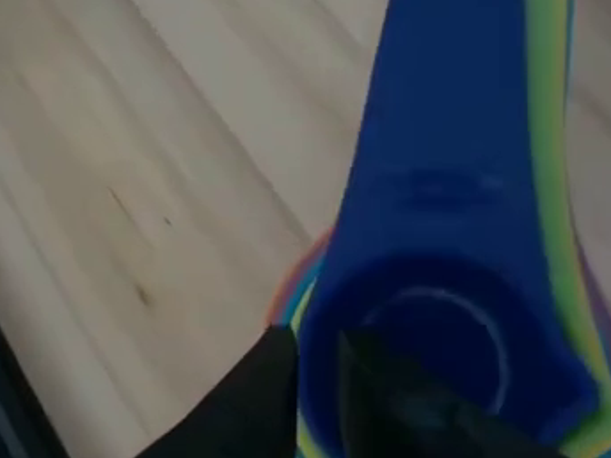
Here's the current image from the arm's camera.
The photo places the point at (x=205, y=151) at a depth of 22 cm.
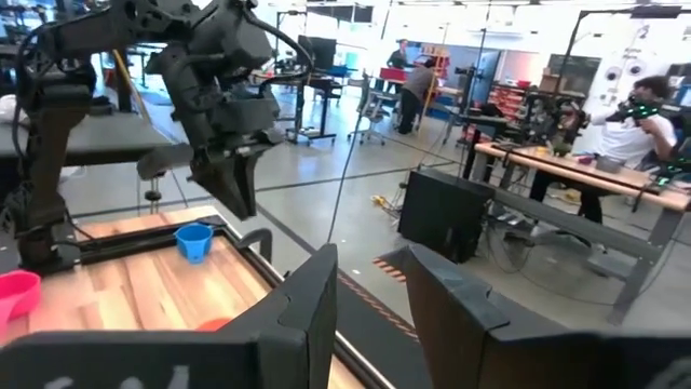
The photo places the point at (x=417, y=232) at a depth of 274 cm.
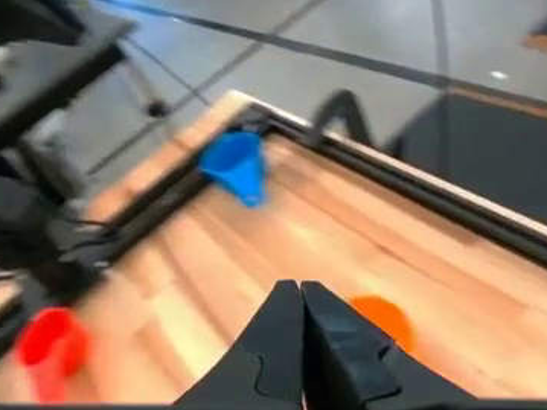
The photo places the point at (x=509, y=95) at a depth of 183 cm.
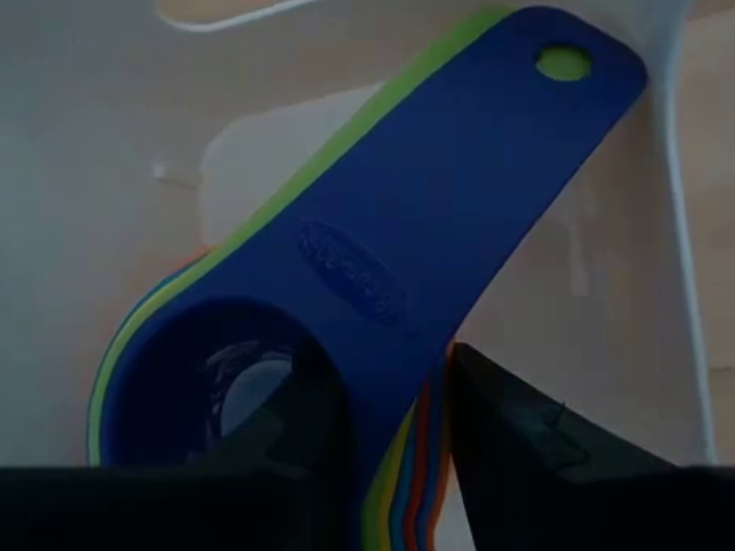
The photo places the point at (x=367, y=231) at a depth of 9 cm.
